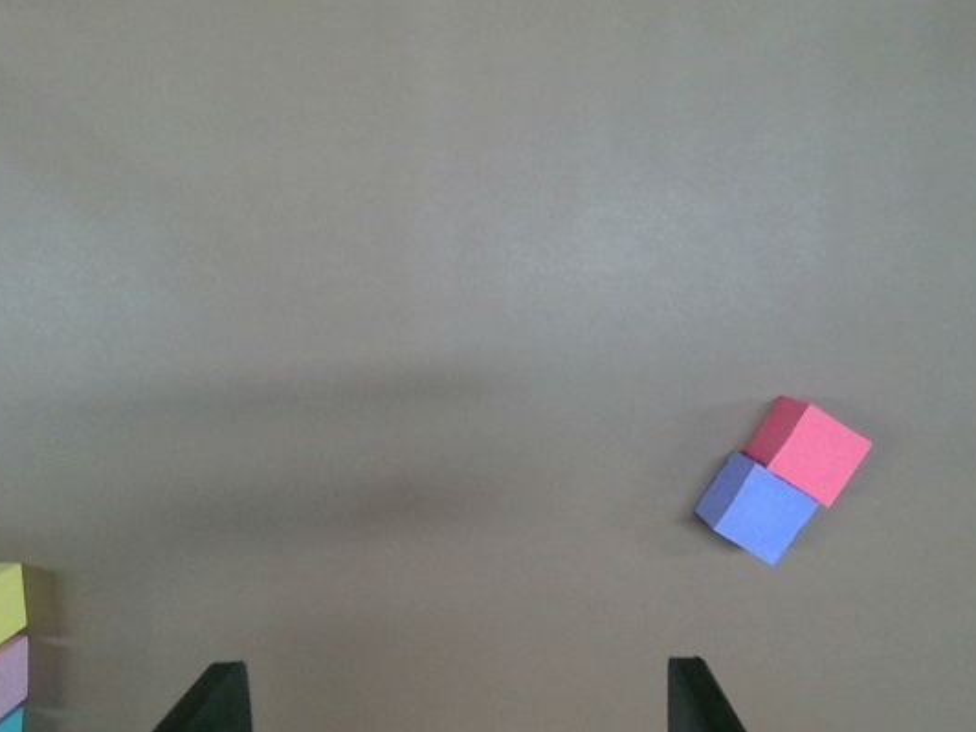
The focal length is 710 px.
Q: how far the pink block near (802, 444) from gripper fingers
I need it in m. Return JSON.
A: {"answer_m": 0.446}
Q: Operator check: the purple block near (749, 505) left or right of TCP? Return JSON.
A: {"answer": "right"}
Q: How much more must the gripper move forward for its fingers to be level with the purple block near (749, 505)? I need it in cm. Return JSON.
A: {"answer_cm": 37.4}
